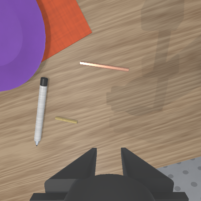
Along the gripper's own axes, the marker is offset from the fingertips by 0.12 meters left, 0.01 meters up and 0.11 meters forward.
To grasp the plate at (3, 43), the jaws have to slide left.
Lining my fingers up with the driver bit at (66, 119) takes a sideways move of 0.08 meters left.
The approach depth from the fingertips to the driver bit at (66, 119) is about 0.12 meters.
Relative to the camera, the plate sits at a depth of 0.23 meters.
